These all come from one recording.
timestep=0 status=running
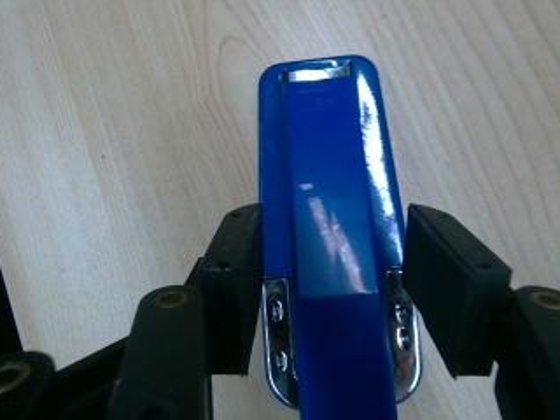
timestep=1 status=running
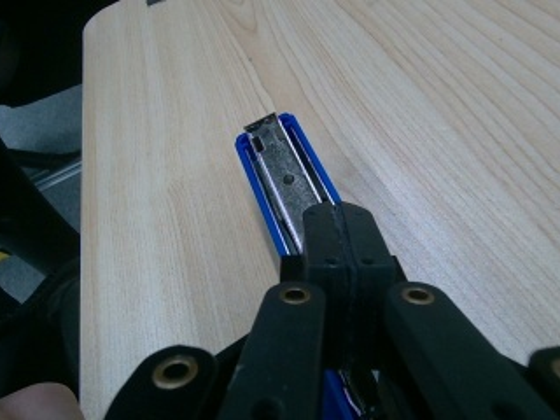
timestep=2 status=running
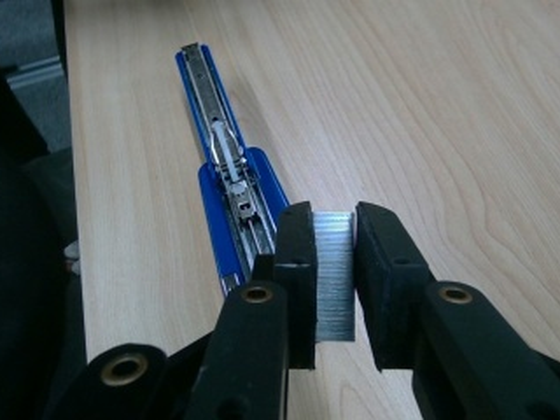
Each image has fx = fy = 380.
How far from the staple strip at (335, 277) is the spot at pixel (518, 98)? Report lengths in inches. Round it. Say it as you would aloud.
ten inches

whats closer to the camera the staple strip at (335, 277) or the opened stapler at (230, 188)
the staple strip

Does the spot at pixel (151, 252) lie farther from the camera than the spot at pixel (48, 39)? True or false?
false

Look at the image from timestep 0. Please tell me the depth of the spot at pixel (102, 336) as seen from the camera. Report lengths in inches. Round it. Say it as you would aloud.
six inches

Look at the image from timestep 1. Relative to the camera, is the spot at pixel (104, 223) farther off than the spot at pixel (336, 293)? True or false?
true

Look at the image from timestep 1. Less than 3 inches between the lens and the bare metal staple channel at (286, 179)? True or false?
false

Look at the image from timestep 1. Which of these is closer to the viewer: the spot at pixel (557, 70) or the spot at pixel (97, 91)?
the spot at pixel (557, 70)

